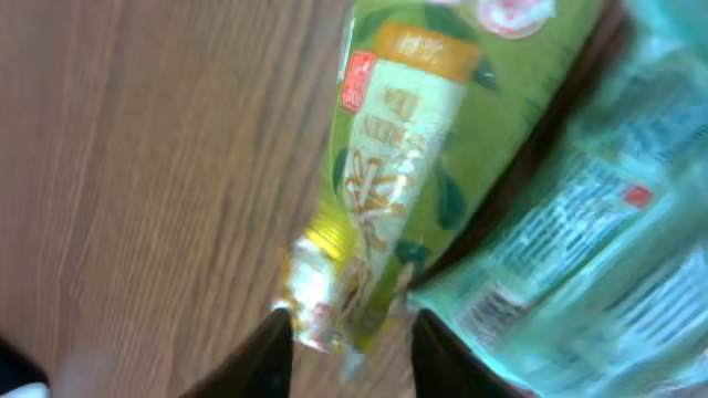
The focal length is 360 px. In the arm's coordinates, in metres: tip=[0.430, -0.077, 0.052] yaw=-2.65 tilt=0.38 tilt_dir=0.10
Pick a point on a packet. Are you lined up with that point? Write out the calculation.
Packet: at (454, 72)
Going straight down, the gripper lands at: (401, 243)
Offset right in the image ≈ 0.018 m
Offset up in the image ≈ 0.065 m
Image right, in the arm's axes = (cos(yaw), sin(yaw)) = (cos(-2.65), sin(-2.65)) = (-0.882, -0.472)
Image up, in the arm's axes = (-sin(yaw), cos(yaw)) = (0.472, -0.882)
Move = offset right × image right + offset up × image up = 0.018 × (-0.882, -0.472) + 0.065 × (0.472, -0.882) = (0.015, -0.066) m
New position = tip + move = (0.430, -0.077) + (0.015, -0.066) = (0.445, -0.143) m
Distance to move = √(0.015² + (-0.066)²) = 0.068 m
Lined up (within 0.02 m)? 0.068 ≥ 0.02, so no
